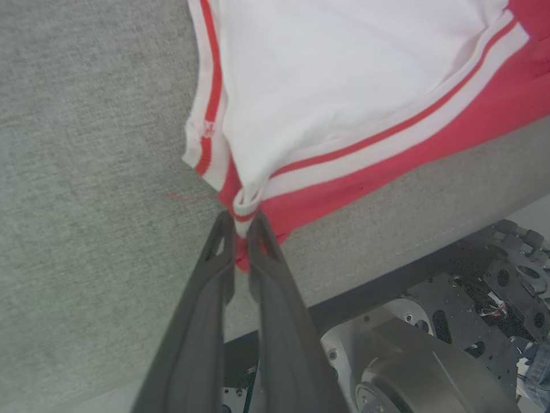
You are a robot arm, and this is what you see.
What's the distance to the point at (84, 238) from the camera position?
About 10.5 centimeters.
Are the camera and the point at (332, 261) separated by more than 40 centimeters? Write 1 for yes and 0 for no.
0
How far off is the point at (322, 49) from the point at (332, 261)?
About 9.8 centimeters.
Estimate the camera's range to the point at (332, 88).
About 11.3 centimeters.
